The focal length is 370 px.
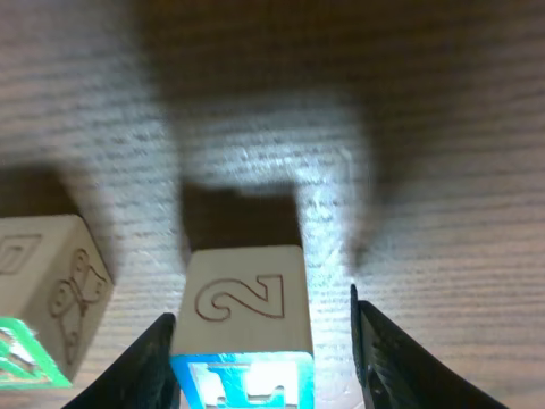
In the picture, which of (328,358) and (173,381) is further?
(328,358)

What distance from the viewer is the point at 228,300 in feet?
0.268

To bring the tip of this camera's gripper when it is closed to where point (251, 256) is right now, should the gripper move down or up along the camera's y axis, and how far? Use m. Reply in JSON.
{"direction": "up", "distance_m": 0.021}

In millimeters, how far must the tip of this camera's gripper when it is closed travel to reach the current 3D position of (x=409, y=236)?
47

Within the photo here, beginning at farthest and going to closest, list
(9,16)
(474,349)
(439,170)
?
(474,349), (439,170), (9,16)

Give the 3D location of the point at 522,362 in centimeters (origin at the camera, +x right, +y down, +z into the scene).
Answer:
(8.6, 5.5, 13.1)

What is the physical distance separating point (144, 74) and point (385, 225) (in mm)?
65

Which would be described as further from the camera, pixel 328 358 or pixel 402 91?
pixel 328 358

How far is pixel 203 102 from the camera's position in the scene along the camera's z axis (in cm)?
7.3

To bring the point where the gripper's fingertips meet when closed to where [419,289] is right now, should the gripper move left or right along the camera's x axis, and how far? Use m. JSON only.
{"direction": "right", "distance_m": 0.047}

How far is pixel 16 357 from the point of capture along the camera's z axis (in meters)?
0.075

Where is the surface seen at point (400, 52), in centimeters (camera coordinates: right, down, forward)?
(2.3, -2.8, 6.8)

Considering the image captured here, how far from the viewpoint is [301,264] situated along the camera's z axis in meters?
0.090

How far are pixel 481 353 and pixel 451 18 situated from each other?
0.111 m

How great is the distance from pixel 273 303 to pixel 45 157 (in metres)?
0.060

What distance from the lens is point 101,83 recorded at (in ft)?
0.231

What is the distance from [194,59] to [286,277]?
2.00 inches

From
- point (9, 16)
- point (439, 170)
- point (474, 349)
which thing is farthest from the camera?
point (474, 349)

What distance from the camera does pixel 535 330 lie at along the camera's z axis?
0.119 meters

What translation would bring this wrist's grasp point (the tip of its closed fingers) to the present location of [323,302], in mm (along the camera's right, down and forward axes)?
(20, -5, 16)

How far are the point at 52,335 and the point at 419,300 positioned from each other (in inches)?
3.79

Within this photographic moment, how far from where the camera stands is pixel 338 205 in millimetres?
89

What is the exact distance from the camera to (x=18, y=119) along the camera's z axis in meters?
0.075

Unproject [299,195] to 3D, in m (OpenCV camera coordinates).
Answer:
(0.006, -0.002, 0.087)

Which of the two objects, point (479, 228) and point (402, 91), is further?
point (479, 228)

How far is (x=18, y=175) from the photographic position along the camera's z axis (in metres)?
0.083

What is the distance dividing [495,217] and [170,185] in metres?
0.078
